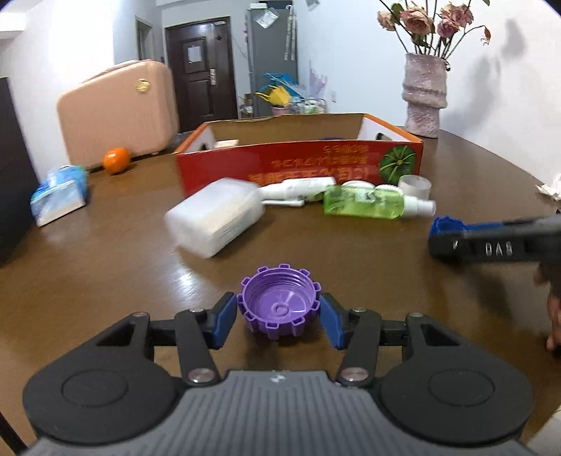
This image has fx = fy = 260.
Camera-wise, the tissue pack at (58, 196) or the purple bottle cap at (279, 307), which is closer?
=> the purple bottle cap
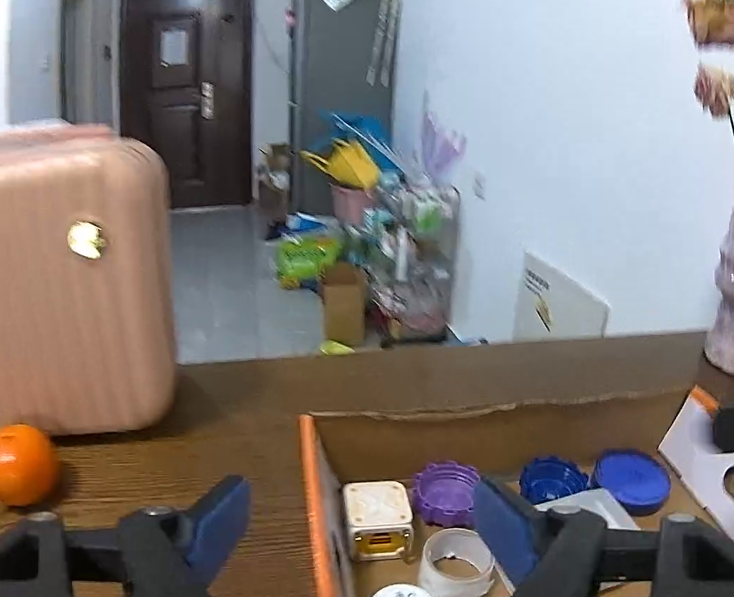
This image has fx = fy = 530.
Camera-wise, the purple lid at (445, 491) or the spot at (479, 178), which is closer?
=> the purple lid at (445, 491)
